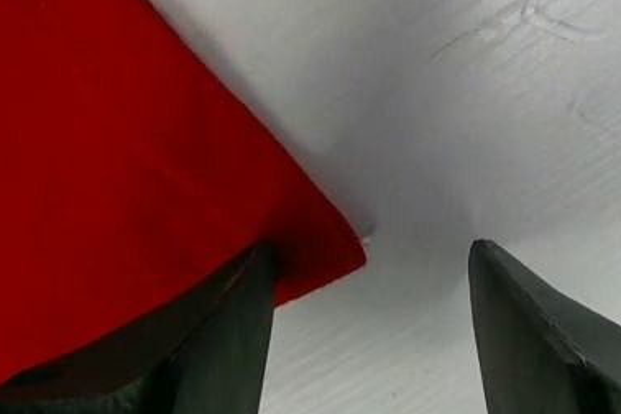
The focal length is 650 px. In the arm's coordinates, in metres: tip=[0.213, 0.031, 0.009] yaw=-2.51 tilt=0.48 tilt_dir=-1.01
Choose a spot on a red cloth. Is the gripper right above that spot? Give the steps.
Red cloth: at (4, 104)
Going straight down, the gripper lands at: (370, 254)
Gap right in the picture: about -0.074 m
Gap up in the picture: about 0.038 m
Picture right, in the arm's axes = (cos(yaw), sin(yaw)) = (cos(-2.51), sin(-2.51)) = (-0.807, -0.590)
Picture up, in the arm's axes = (-sin(yaw), cos(yaw)) = (0.590, -0.807)
Move = gap right * picture right + gap up * picture up = -0.074 * (-0.807, -0.590) + 0.038 * (0.590, -0.807) = (0.082, 0.013) m
Goal = tip + move = (0.213, 0.031) + (0.082, 0.013) = (0.295, 0.044) m
Length of the move = sqrt(0.082^2 + 0.013^2) = 0.083 m
Lined up (within 0.02 m)? 0.083 >= 0.02, so no
